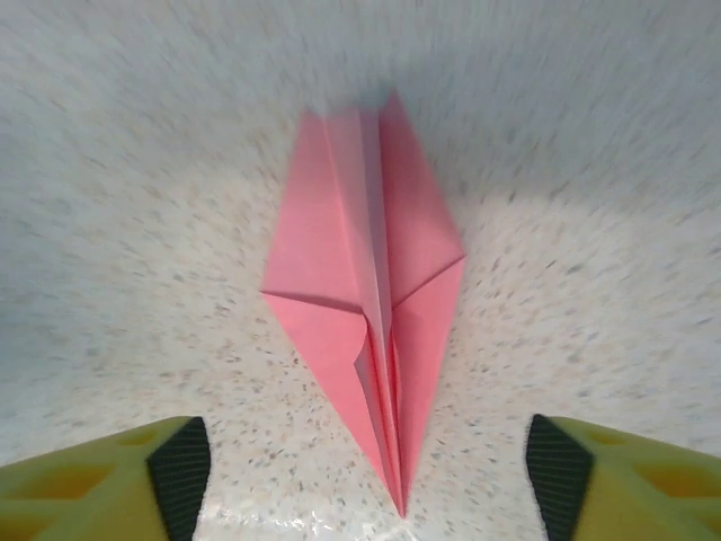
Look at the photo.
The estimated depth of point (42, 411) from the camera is twenty-four centimetres.
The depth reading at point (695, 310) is twenty-one centimetres.
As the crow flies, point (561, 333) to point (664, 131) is eleven centimetres.
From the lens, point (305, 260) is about twenty-three centimetres away.
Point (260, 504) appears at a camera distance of twenty-two centimetres.
